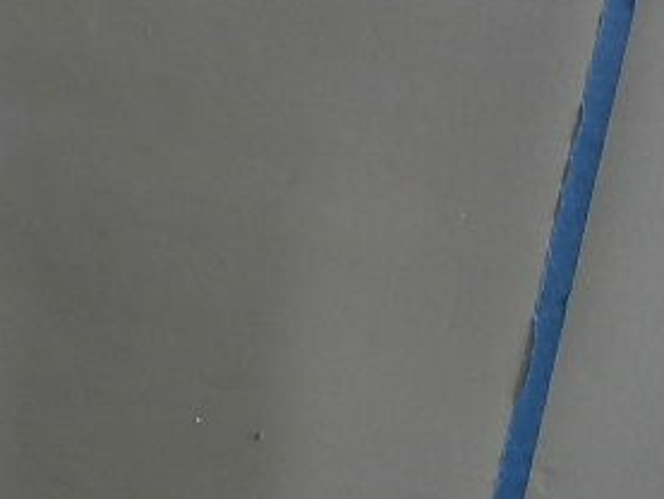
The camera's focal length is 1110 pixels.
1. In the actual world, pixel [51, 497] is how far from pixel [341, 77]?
~17.2cm
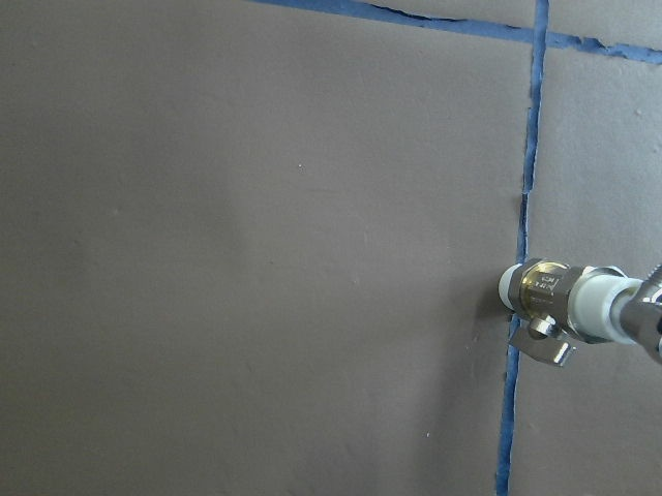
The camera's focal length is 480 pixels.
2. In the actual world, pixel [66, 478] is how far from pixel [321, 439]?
~15.3cm
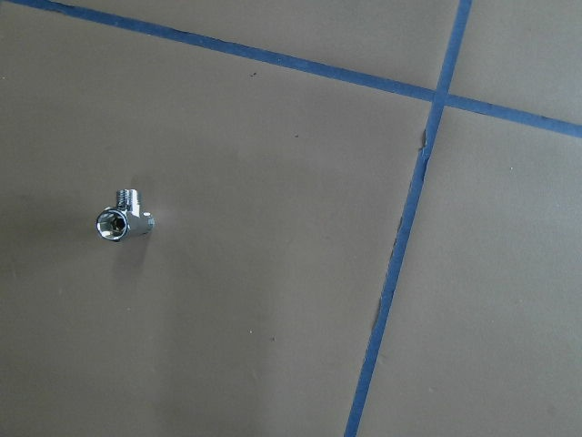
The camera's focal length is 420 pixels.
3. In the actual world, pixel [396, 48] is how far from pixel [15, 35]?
~33.6cm
